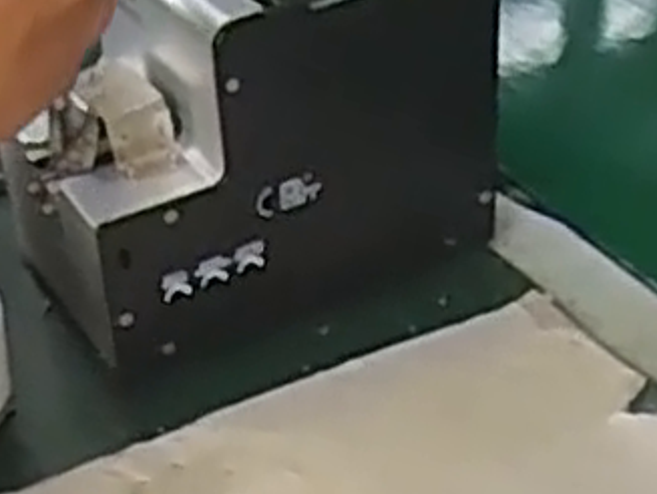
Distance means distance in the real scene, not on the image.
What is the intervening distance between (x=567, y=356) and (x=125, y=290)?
0.581 ft

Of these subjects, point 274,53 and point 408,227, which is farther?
point 408,227

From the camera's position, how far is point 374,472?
529mm

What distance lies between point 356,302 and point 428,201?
5.2cm

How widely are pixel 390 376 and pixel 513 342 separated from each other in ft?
0.179

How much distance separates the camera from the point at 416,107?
0.582m

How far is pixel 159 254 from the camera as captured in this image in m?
0.557

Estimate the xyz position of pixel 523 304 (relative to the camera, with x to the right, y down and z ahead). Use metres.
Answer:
(0.081, 0.024, 0.613)

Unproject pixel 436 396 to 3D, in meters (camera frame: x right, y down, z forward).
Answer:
(0.042, 0.058, 0.563)

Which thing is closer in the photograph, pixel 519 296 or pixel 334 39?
pixel 334 39

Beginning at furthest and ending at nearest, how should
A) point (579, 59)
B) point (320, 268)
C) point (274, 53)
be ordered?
point (579, 59) → point (320, 268) → point (274, 53)

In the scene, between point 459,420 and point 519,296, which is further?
point 519,296

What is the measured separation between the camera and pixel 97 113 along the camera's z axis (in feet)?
1.866

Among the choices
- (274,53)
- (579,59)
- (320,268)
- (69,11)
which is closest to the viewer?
(69,11)

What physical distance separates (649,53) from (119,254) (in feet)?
4.407

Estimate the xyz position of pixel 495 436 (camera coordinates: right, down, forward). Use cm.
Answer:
(6.2, 7.1, 54.3)

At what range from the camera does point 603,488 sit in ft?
1.706

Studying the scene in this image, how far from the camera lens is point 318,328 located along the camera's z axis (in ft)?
1.995

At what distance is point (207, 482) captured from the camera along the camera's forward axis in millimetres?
531

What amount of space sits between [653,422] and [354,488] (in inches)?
4.45

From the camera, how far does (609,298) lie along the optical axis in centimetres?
60.7

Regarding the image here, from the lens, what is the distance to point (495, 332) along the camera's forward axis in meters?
0.598

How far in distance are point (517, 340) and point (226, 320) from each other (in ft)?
0.389
